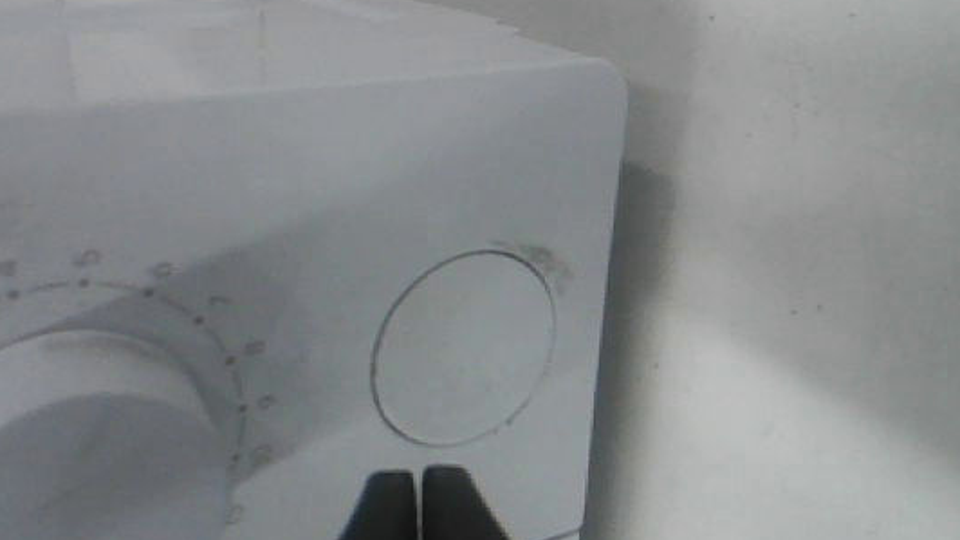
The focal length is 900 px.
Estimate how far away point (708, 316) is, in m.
0.158
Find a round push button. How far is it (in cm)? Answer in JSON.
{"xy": [464, 347], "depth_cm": 14.9}
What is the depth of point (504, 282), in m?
0.148
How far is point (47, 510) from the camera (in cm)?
10.9
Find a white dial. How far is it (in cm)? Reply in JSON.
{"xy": [74, 477], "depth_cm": 10.9}
